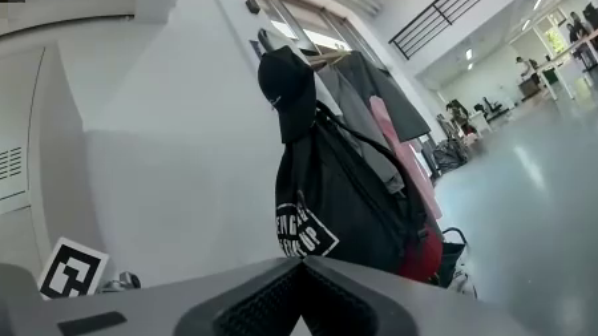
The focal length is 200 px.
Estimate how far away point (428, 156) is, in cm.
353.5
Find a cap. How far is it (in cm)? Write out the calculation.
Pixel: (286, 80)
Endpoints: (270, 101), (314, 83)
Apparent size = √((314 − 270)² + (101 − 83)²) = 48 px
Actual size ≈ 11.2 cm
Depth = focal length × actual size / apparent size = 200 × 11.2 / 48 = 46.7 cm
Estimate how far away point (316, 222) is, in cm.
35.9
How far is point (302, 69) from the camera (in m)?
0.431
